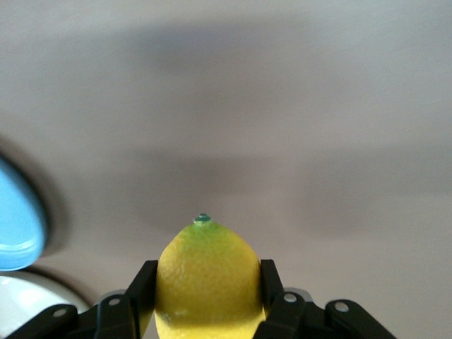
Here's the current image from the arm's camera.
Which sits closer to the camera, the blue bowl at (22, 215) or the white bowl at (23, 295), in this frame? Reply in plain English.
The blue bowl, it seems.

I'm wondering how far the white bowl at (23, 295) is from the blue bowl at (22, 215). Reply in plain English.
That's roughly 7 inches.

